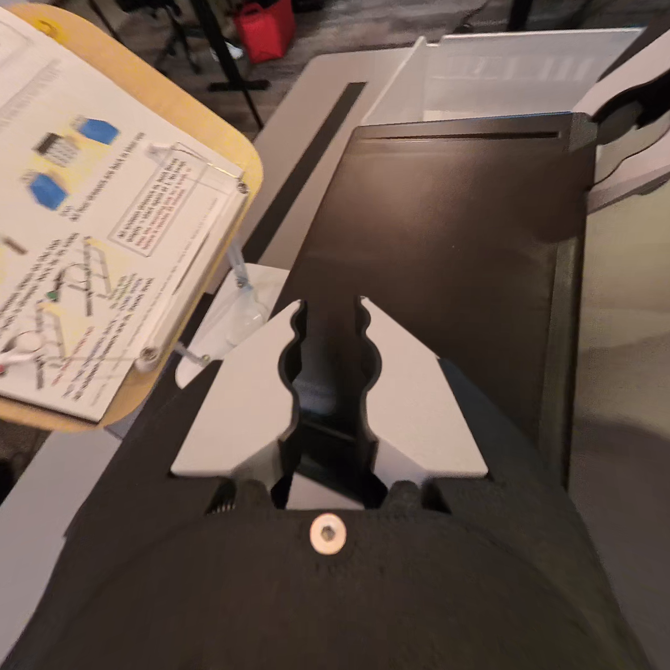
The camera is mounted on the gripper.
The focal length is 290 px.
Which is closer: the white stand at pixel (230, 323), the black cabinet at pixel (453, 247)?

the black cabinet

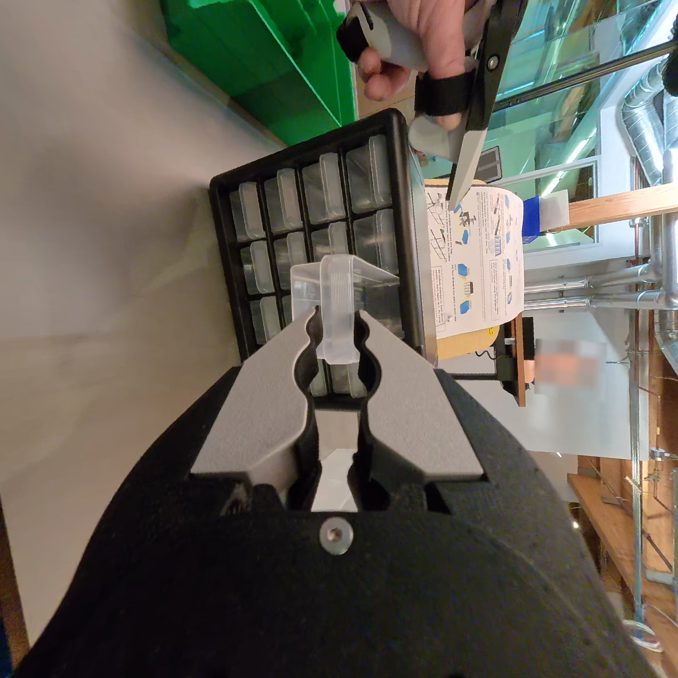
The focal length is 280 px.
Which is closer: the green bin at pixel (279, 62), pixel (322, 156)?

pixel (322, 156)

